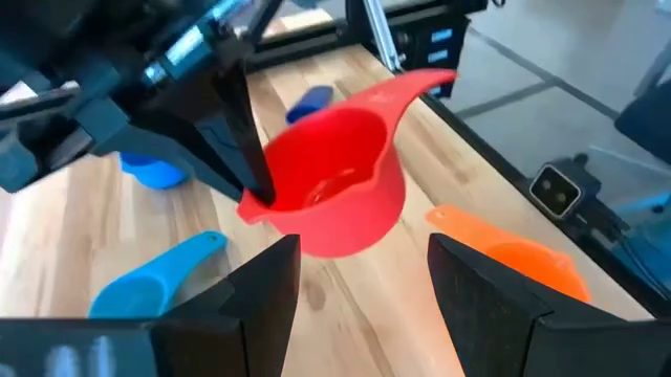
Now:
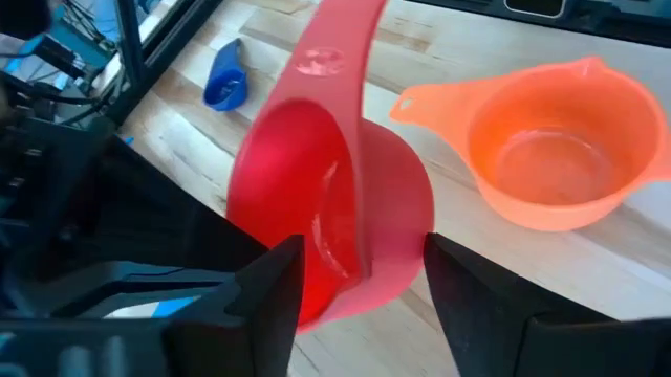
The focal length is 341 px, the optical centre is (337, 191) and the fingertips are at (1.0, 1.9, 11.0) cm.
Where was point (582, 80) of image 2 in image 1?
[555, 267]
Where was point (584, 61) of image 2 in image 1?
[562, 255]
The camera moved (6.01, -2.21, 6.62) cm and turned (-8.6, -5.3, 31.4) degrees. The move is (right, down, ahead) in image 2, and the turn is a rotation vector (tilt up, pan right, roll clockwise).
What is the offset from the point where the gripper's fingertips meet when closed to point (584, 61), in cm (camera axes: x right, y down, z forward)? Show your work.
Same point in image 1: (562, 255)
Lens distortion: small, but there's too little parallax to triangulate reliably
Depth ≈ 17.5 cm
Right of the camera ≈ 12.9 cm
Down from the camera ≈ -6.8 cm
Offset = (right, down, depth) - fingertips = (12.9, -6.8, 17.5) - (1.0, 1.9, 11.0) = (11.9, -8.7, 6.5) cm
Between the fingers? no
